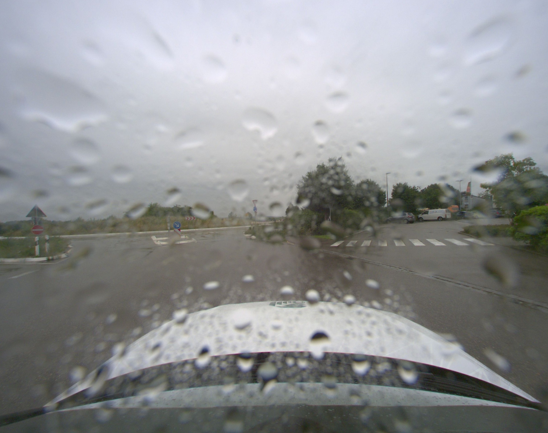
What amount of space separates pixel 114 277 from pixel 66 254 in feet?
31.4

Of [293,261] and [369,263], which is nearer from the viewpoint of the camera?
[369,263]

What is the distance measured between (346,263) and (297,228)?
1461 centimetres

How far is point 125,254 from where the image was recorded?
1271 cm

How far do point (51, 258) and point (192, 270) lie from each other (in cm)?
1093

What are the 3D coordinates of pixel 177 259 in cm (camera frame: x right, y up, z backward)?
(-412, -182, -969)

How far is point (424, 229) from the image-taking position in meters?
16.4

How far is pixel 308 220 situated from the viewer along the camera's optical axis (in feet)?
70.2

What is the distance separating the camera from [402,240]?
11.6 metres

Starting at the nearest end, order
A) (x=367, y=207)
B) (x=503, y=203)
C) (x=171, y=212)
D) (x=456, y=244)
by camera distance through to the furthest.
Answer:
(x=456, y=244)
(x=503, y=203)
(x=367, y=207)
(x=171, y=212)

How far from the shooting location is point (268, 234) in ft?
58.2

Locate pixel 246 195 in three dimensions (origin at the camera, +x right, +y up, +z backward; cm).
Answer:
(-318, 248, -2650)

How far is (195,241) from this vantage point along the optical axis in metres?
18.5

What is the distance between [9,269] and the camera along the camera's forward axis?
13.2 m

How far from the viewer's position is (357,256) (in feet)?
27.3

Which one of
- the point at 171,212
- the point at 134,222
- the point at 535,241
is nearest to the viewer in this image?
the point at 535,241

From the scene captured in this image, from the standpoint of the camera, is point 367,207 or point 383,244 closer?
point 383,244

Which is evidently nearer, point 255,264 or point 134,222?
point 255,264

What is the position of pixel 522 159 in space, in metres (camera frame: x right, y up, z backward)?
(13.05, 2.97, -10.91)

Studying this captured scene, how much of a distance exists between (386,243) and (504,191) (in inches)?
259

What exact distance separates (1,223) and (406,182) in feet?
360

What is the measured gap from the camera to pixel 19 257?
13.1 meters

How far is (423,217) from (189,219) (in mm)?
39150
